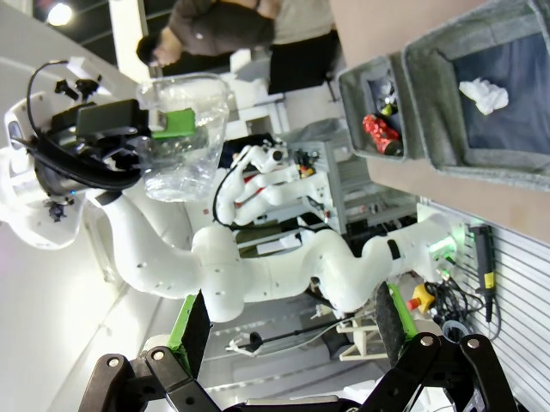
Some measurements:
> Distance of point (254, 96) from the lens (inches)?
203.2 inches
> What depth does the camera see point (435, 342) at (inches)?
3.7 inches
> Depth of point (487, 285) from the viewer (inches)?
24.6 inches
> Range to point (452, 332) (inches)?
31.7 inches
